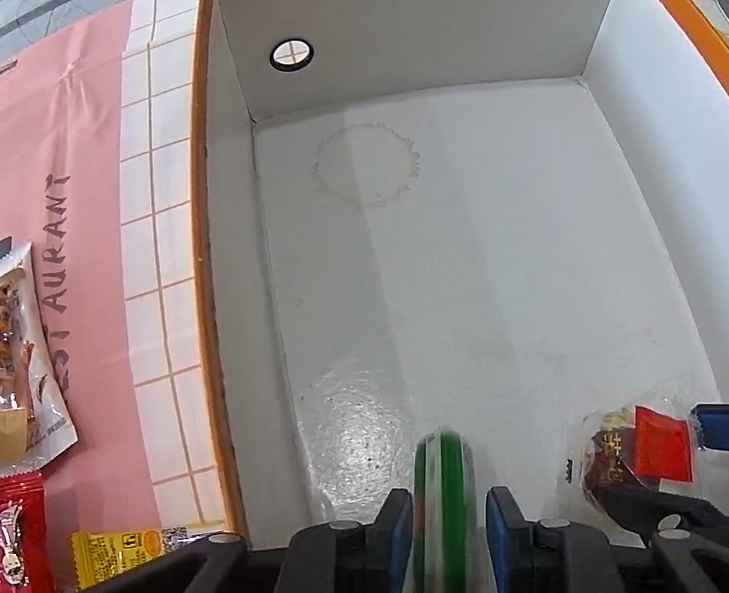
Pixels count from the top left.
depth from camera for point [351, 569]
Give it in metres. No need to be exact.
0.09 metres
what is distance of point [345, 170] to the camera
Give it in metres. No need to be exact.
0.29 metres
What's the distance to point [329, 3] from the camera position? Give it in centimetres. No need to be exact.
24 centimetres
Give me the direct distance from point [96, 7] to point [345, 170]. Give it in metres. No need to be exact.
1.18 metres
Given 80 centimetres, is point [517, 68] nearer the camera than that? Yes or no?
Yes
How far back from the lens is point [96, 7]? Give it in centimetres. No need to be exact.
106 centimetres
